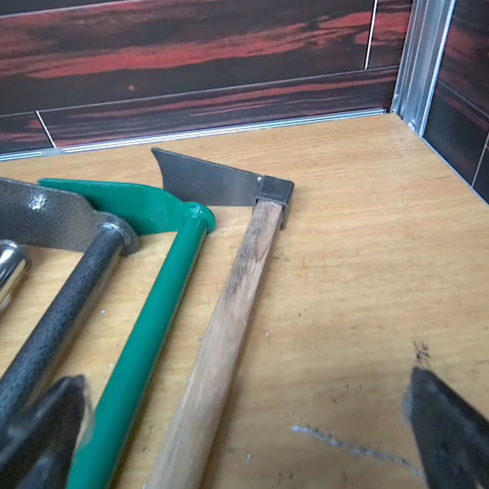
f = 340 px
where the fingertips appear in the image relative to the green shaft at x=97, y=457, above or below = above
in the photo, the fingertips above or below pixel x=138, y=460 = above
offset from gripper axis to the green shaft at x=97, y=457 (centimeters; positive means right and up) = [-6.6, -8.5]
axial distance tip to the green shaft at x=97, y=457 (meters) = 0.029
